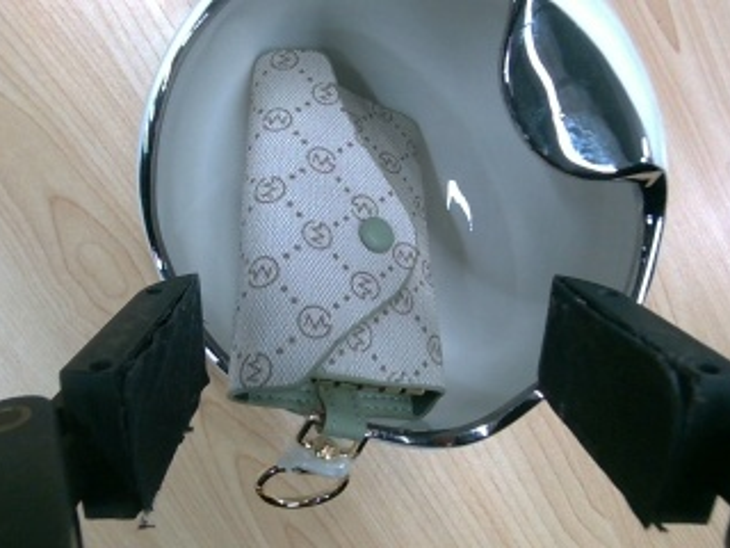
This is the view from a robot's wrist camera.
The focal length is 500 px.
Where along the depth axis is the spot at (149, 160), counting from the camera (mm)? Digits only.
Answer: 112
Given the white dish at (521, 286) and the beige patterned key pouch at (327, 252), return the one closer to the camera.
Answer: beige patterned key pouch
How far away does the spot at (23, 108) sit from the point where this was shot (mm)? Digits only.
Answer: 173
